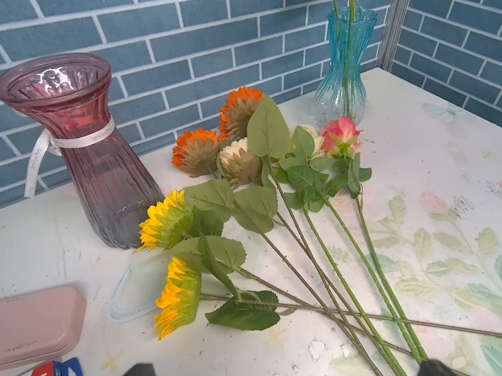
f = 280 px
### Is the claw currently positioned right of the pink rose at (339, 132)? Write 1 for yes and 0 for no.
0

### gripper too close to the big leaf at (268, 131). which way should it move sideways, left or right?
Right.

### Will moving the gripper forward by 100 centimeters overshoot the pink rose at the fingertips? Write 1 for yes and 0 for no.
1

